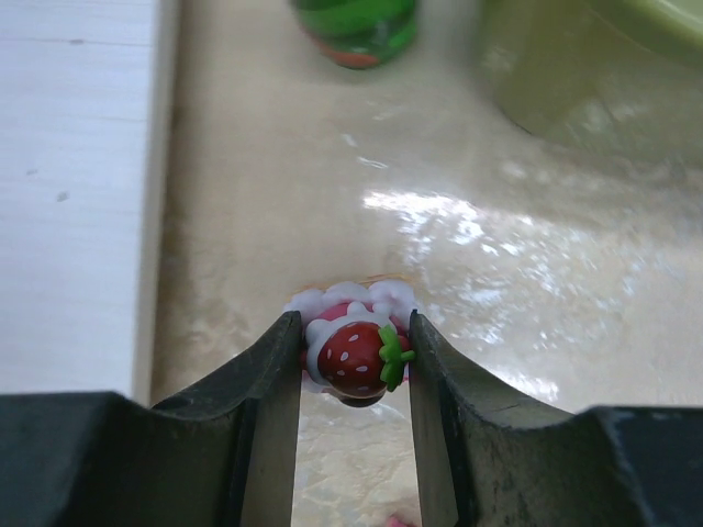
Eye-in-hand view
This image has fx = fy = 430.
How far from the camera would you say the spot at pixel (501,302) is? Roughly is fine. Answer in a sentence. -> The spot at pixel (501,302) sits about 25 centimeters away.
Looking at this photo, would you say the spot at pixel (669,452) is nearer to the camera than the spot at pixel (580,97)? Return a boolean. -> True
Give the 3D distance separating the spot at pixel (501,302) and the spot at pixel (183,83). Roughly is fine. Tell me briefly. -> approx 24 centimeters
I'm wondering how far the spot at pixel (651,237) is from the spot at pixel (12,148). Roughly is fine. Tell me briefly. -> Straight line: 34 centimeters.
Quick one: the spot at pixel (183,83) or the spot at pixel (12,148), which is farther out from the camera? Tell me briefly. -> the spot at pixel (183,83)
